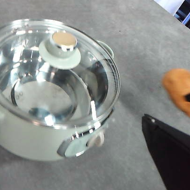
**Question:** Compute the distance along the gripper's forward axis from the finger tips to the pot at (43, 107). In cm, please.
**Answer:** about 28.4 cm

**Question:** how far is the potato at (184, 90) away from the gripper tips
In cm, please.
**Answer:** about 22.7 cm

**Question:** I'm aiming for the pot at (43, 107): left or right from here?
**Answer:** left

